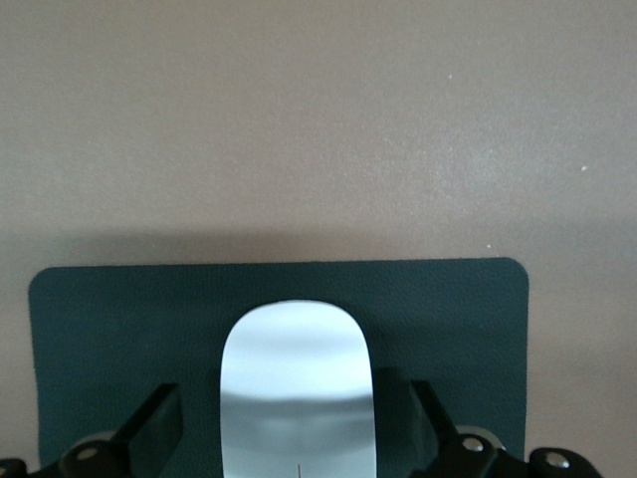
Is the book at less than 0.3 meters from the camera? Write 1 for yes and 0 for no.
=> Not in the image
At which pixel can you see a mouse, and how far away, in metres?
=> (299, 388), 0.147 meters
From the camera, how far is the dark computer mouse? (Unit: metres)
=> Not in frame
